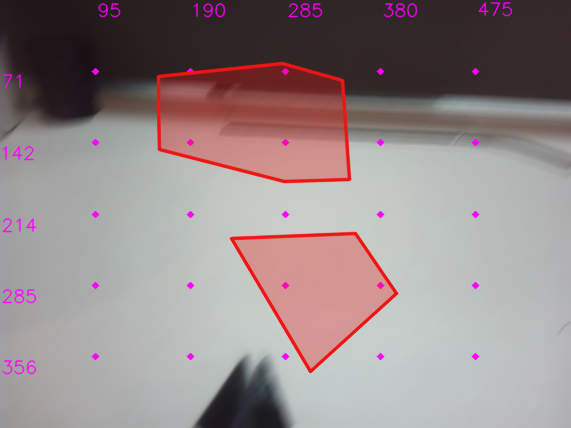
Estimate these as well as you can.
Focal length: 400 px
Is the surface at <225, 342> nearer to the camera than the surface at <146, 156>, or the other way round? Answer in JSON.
{"answer": "surface at <225, 342>"}

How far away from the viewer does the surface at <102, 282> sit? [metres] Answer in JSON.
{"answer_m": 0.314}

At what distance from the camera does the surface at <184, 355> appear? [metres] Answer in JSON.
{"answer_m": 0.263}

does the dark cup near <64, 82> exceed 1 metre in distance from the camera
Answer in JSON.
{"answer": false}

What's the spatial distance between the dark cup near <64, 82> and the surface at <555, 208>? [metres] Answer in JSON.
{"answer_m": 0.626}

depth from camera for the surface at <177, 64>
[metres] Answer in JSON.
{"answer_m": 0.663}

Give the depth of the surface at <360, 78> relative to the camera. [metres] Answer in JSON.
{"answer_m": 0.671}

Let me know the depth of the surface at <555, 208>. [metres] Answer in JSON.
{"answer_m": 0.447}

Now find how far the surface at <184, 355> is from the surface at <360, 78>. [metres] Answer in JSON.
{"answer_m": 0.548}

